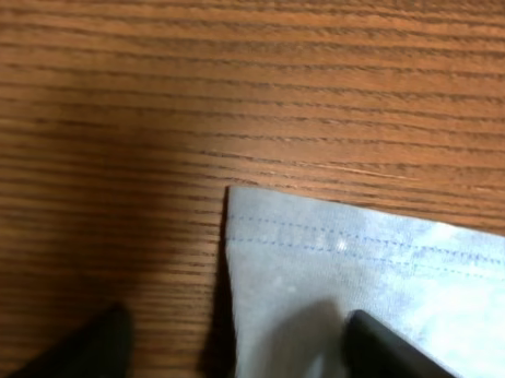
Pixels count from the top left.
Question: How far must the jaws travel forward to reach the level of the blue cloth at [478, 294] in inches?
Answer: 0.7 inches.

Question: Should the hand be moved left or right to match up with the blue cloth?
Answer: Right.

